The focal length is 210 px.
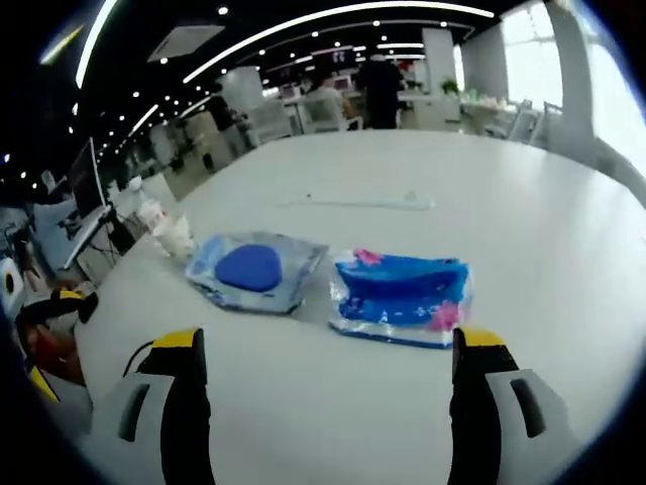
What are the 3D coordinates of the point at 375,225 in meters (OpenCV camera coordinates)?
(0.071, -0.019, 0.307)

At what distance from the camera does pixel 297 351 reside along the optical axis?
0.183 meters

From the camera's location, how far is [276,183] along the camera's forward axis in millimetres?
511

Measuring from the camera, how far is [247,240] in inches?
12.33

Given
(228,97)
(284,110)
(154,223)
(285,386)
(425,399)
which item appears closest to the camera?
(425,399)

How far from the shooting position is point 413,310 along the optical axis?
0.602 feet

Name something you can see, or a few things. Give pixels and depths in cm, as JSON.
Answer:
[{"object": "thin white strip", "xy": [363, 203], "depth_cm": 36.1}, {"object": "tissue pack", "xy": [404, 299], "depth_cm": 19.3}]

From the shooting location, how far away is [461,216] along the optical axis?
285 millimetres

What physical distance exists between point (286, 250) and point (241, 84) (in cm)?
515.8

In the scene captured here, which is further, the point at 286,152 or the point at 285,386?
the point at 286,152

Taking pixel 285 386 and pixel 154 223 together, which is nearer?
pixel 285 386

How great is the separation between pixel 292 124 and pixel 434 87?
147.56 inches

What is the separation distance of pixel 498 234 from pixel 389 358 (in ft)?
0.772

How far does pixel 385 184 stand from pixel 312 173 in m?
0.196

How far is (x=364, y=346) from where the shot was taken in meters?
0.175

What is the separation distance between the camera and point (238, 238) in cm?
32.1

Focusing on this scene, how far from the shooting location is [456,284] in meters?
0.169

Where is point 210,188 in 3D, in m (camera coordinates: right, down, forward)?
(-0.388, -0.168, 0.624)
